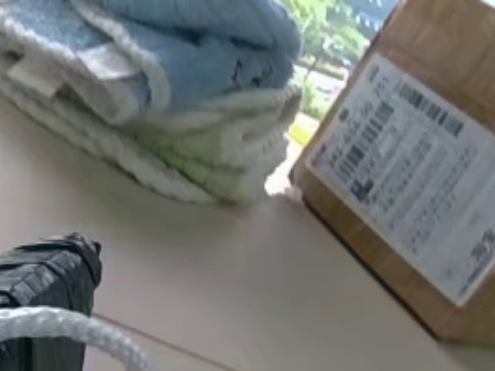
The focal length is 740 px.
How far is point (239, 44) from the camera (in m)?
0.35
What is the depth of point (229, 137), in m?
0.33
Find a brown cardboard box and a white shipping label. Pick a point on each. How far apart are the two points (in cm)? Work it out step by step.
Brown cardboard box: at (473, 145), depth ≈ 33.4 cm
White shipping label: at (449, 193), depth ≈ 33.8 cm
Offset across the image ≈ 2.4 cm
Depth offset = 33.8 - 33.4 = 0.4 cm
Total distance = √(offset across the image² + depth offset²) = √(2.4² + 0.4²) = 2.4 cm
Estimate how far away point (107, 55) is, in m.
0.30
